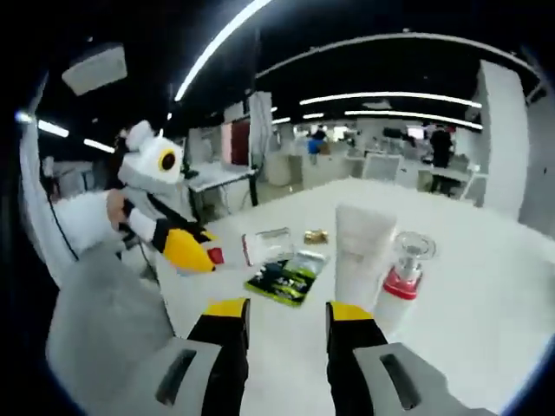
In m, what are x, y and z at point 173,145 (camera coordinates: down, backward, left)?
(-0.086, -0.177, 0.140)

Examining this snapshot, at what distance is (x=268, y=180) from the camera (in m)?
4.03

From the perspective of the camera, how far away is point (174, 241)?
13.2 centimetres

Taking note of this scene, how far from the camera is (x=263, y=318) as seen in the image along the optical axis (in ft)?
0.84

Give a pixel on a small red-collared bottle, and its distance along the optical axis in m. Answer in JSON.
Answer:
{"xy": [403, 270], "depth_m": 0.135}

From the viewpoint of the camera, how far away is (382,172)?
1.72 meters

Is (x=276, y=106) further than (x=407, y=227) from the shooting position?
Yes

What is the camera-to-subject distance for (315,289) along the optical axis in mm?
312

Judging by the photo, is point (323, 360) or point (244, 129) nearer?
point (323, 360)

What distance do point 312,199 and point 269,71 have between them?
156.05 inches

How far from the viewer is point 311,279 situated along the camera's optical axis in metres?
0.33

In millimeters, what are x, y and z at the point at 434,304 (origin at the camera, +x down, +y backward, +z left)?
(156, -218, -257)

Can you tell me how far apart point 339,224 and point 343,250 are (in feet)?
0.09

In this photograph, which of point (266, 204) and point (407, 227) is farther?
point (266, 204)

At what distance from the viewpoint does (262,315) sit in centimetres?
26.2

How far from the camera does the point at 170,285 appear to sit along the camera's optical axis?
12.59 inches

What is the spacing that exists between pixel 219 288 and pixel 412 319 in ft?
1.15

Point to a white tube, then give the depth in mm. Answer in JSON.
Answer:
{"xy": [364, 251], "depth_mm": 154}

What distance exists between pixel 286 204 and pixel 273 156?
3.30 m
